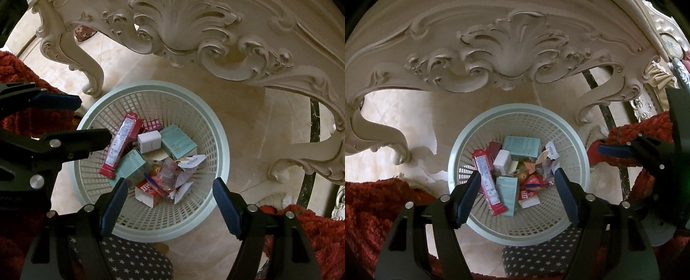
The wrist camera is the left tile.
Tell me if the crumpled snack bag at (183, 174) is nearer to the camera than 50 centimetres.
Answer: yes
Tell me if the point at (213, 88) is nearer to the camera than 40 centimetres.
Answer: no
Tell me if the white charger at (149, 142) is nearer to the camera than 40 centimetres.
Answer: yes
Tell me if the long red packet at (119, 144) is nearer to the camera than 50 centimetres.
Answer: yes
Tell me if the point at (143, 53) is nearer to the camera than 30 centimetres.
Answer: yes
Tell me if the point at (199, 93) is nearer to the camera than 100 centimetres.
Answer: yes
